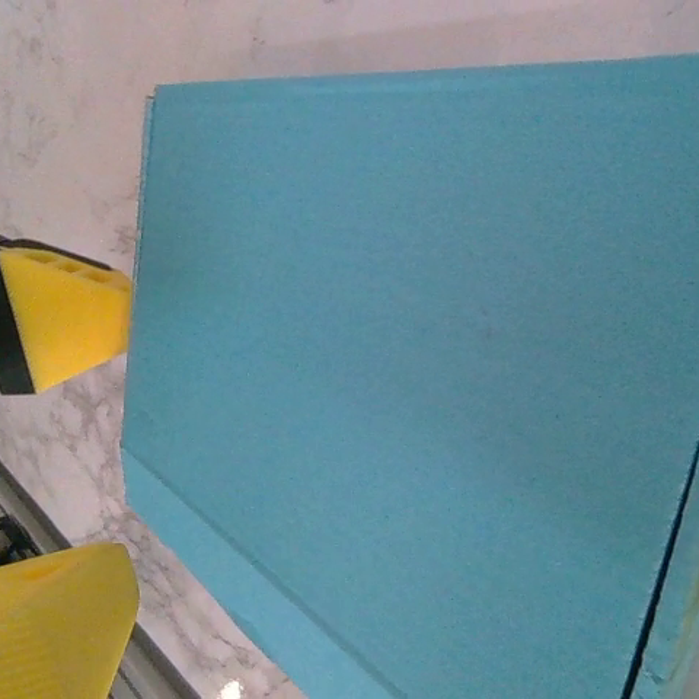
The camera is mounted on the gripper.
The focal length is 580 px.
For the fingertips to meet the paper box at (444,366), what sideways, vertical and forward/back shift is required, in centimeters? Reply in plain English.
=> In gripper coordinates, the offset from the fingertips to the paper box at (444,366) is 0.5 cm right, 2.2 cm up and 3.3 cm forward.
